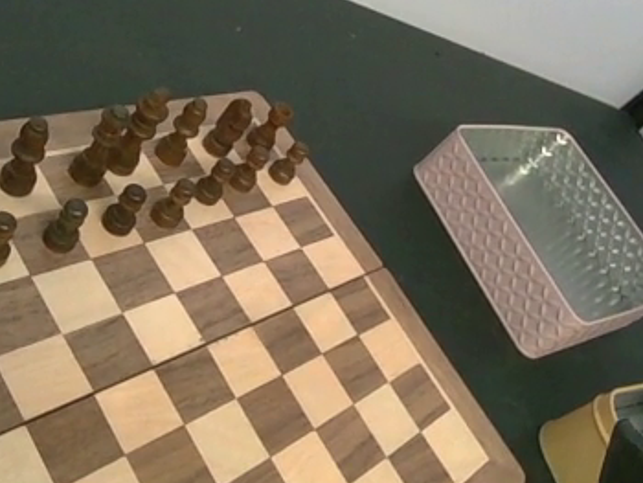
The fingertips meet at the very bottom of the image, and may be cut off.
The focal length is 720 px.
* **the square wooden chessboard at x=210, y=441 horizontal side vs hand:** left
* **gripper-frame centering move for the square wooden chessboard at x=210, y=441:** left by 27 millimetres / down by 148 millimetres
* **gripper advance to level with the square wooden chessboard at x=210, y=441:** 164 millimetres
